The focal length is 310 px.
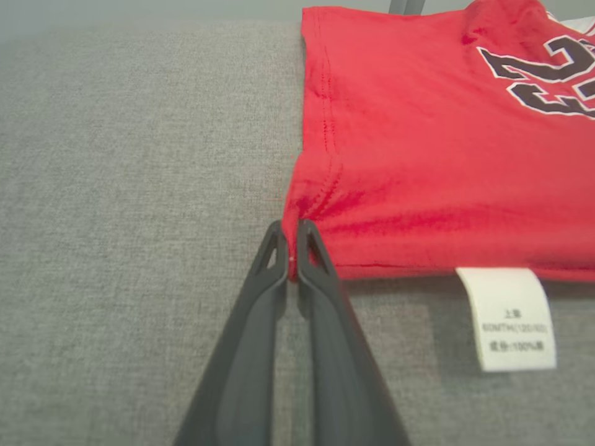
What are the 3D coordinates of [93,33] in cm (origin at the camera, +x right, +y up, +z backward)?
(-19.4, 18.2, -26.7)

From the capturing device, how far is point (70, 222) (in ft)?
0.439

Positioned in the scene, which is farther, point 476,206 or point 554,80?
point 554,80

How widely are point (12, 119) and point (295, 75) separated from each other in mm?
191

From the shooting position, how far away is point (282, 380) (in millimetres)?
103

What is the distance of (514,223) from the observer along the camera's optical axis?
0.133 m

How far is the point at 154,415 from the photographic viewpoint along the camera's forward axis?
0.097 metres

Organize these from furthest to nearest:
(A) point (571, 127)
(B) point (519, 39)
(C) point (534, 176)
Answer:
(B) point (519, 39) → (A) point (571, 127) → (C) point (534, 176)

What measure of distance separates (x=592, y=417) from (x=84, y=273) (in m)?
0.196

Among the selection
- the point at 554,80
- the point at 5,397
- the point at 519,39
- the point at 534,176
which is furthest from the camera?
the point at 519,39

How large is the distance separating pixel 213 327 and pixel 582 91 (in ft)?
0.930

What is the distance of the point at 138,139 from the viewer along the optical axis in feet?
0.549

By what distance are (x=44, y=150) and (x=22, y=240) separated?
0.063 m

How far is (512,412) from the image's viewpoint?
0.103m

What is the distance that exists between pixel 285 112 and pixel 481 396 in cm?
16.8

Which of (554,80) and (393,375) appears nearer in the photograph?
(393,375)

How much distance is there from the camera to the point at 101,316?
112mm

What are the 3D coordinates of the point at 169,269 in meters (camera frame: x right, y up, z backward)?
(-0.053, -0.019, -0.123)

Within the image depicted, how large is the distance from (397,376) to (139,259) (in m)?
0.110

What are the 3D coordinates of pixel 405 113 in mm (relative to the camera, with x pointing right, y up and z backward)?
(67, 68, -188)

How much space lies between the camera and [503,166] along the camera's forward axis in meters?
0.160

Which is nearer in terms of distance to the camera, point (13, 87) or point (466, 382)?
point (466, 382)

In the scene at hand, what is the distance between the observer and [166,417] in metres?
0.097
